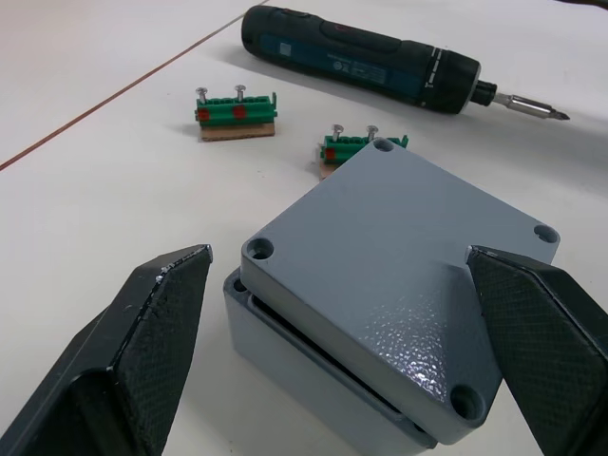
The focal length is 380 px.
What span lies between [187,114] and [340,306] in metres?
0.20

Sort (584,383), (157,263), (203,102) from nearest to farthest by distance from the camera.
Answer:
(584,383)
(157,263)
(203,102)

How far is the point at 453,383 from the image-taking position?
86mm

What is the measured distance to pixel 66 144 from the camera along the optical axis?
8.44 inches

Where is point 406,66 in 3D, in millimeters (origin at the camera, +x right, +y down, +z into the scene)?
(67, -108, 249)

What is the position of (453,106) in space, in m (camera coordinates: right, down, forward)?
(0.104, -0.085, 0.262)

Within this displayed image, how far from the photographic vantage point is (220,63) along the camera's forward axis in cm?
29.2

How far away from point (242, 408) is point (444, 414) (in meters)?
0.08

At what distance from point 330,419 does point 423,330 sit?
52 mm

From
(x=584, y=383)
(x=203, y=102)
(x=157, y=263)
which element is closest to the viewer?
(x=584, y=383)

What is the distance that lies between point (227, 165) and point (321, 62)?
11.2 centimetres

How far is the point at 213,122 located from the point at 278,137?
41 mm

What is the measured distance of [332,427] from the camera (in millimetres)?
126

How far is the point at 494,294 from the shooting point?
0.286 ft

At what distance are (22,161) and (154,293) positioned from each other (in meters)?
0.19

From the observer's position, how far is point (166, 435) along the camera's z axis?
0.235 feet

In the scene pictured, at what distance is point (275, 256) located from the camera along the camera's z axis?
103mm

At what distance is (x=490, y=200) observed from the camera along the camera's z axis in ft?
0.43

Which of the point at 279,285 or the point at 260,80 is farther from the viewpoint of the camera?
the point at 260,80

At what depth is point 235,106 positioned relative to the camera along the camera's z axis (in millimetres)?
222

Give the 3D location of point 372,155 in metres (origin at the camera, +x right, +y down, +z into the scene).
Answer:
(0.025, -0.027, 0.139)

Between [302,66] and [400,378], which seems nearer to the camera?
[400,378]

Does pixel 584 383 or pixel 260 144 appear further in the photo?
pixel 260 144
